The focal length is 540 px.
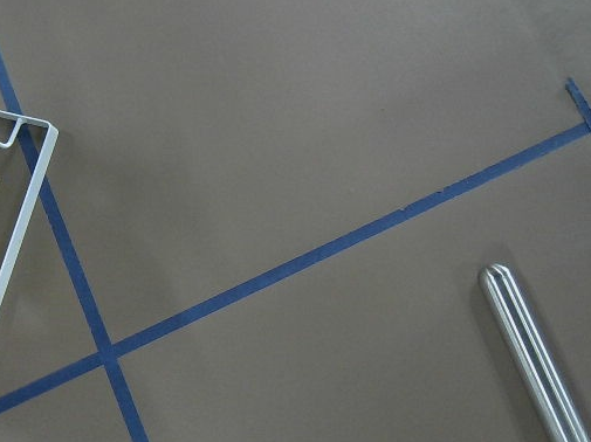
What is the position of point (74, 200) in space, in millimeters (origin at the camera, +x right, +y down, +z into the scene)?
(-164, -15, 403)

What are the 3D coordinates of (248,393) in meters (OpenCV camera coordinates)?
(-0.032, 0.118, 0.375)

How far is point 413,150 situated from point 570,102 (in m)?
0.131

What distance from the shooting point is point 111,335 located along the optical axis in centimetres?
38.3

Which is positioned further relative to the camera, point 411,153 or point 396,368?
point 411,153

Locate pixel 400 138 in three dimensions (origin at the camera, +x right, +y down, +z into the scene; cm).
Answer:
(8.0, -6.3, 41.4)

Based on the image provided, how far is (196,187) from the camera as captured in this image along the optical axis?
40.6 centimetres

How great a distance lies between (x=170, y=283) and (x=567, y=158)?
0.310 meters

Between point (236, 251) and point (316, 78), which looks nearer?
point (236, 251)

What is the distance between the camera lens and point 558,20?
436 millimetres

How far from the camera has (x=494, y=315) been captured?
0.385m

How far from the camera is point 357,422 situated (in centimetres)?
37.1

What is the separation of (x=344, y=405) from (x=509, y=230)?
6.80 inches

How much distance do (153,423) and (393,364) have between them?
0.168m

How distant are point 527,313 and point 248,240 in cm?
20.3

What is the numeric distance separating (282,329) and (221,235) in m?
0.080

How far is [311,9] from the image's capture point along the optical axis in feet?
1.434

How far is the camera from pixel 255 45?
1.411 feet

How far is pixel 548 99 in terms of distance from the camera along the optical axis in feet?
1.383

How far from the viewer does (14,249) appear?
0.392m

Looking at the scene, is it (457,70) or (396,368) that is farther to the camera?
(457,70)
